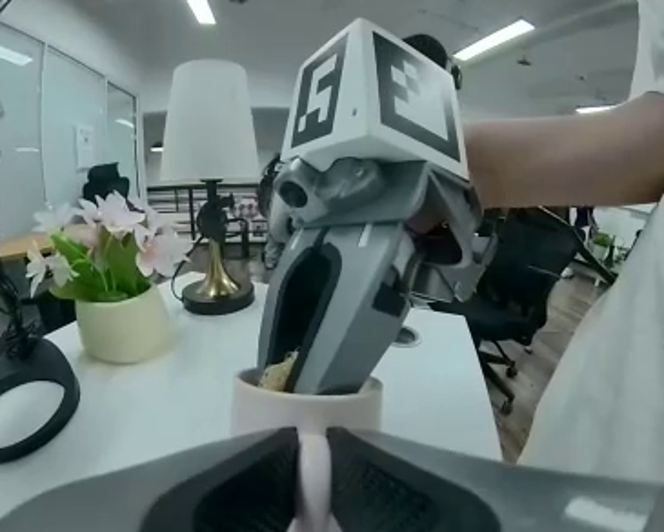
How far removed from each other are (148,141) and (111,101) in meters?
0.892

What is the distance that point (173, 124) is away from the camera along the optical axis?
0.331 m

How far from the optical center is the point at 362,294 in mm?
111

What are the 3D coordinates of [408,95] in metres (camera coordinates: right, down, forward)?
(0.034, -0.074, 0.110)

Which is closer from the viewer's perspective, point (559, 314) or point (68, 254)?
point (68, 254)

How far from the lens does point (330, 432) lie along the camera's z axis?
3.89 inches

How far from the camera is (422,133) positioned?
111mm

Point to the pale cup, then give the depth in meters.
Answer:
[350, 407], 0.115 meters

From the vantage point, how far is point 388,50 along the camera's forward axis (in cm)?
10.8

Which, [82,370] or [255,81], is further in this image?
[255,81]

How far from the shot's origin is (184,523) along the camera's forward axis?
34 millimetres

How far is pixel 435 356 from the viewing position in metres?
0.341

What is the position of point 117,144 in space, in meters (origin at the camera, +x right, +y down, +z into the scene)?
(-2.507, -1.514, 2.610)

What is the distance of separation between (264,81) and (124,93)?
70.69 inches

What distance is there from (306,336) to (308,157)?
91 millimetres

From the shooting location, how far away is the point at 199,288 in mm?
440

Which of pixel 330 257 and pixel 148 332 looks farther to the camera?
pixel 148 332

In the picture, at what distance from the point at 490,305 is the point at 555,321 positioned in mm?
1774
